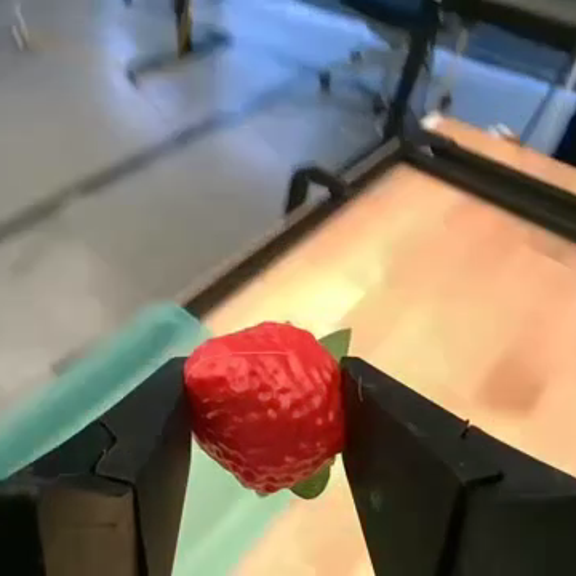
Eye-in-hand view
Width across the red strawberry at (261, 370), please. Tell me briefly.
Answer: For the red strawberry at (261, 370), the width is 2.7 cm.
